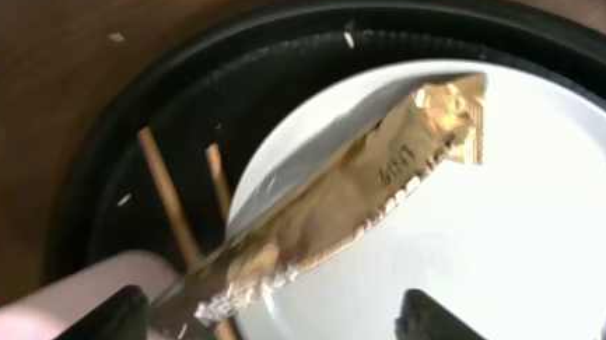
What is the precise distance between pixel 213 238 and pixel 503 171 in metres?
0.145

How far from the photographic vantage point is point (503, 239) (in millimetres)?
206

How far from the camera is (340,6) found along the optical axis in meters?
0.184

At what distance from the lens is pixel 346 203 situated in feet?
0.640

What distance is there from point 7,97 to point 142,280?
14.6 cm

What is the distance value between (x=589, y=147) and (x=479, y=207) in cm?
4.8

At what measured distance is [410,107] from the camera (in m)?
0.184

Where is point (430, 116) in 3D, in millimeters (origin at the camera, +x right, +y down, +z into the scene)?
(50, -21, 182)

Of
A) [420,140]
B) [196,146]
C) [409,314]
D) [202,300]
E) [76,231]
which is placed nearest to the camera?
[409,314]

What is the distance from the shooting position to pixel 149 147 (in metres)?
0.238

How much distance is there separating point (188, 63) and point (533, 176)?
0.526ft

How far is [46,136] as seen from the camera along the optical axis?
10.33 inches

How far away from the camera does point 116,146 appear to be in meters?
0.239

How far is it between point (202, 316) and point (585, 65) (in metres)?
0.185

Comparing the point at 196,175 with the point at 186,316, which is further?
the point at 196,175

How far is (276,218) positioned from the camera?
208 millimetres

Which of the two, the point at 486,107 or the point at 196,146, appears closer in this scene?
the point at 486,107

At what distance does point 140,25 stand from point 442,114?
0.158 metres

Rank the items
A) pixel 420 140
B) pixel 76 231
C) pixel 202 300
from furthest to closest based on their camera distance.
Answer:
pixel 76 231
pixel 202 300
pixel 420 140

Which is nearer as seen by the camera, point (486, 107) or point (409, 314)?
point (409, 314)

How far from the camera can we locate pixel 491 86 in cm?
18.0

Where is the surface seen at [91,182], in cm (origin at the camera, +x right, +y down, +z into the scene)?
(-11.8, 0.7, 24.6)

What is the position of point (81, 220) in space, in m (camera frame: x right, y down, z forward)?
(-0.128, 0.029, 0.256)
